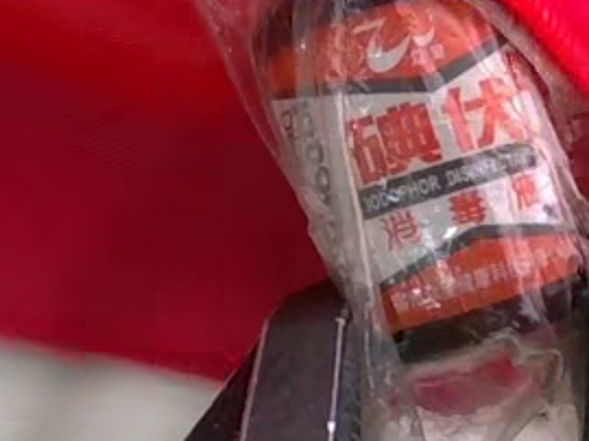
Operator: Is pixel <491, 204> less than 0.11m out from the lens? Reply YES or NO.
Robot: YES
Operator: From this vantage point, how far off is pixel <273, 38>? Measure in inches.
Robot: approx. 3.2in
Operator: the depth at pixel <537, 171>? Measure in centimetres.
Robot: approx. 7.8cm
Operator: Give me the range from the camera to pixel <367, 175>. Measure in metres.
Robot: approx. 0.078m
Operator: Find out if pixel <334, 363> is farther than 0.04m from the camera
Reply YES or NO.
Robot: YES
